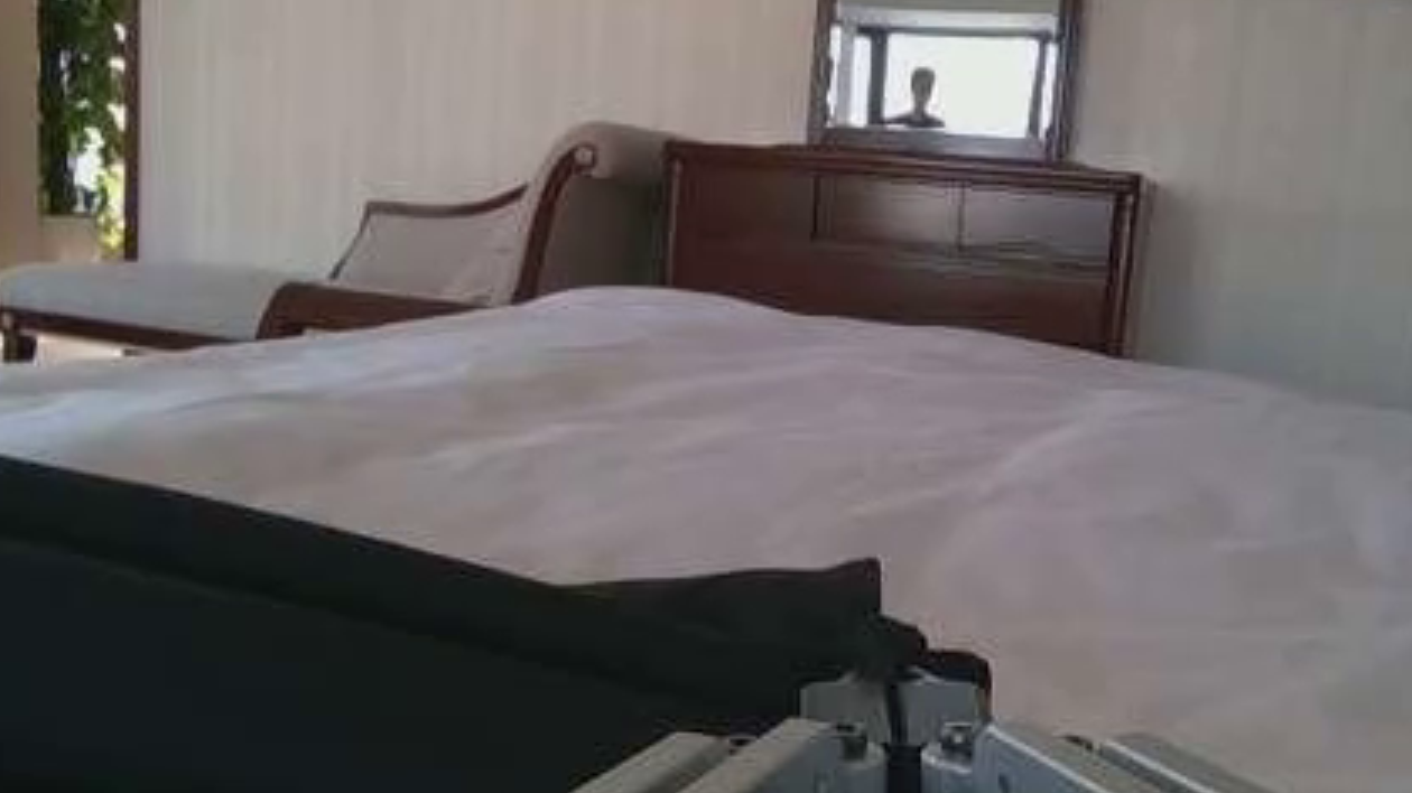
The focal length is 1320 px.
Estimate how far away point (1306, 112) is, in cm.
327.1
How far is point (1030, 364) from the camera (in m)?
1.289
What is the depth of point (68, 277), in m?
3.640
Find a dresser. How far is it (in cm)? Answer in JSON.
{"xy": [909, 240], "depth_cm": 312.3}
